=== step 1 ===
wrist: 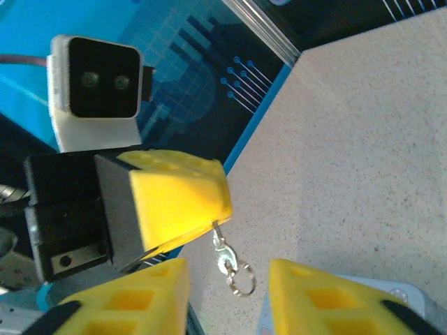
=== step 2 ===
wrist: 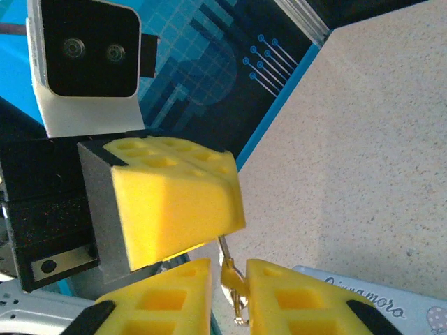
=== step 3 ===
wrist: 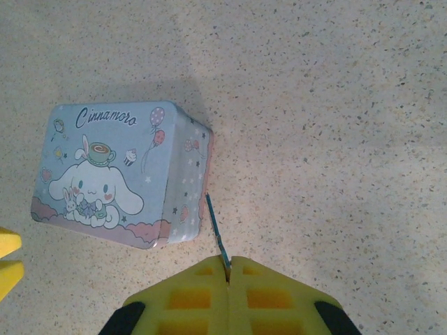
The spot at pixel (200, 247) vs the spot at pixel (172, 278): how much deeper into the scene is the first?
21.1 cm farther.
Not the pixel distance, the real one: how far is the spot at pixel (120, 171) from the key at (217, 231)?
I get 11.1 cm.
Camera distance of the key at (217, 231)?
Close to 27.8 cm.
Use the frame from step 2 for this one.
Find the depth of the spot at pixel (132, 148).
The camera is 10.6 cm from the spot at pixel (132, 148).
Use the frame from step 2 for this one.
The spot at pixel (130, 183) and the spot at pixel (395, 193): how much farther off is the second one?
My estimate is 27.9 cm.
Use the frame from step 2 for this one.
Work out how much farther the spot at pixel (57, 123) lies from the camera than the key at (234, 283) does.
3.8 cm behind.
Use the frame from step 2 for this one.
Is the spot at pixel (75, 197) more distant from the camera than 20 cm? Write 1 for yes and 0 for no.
0
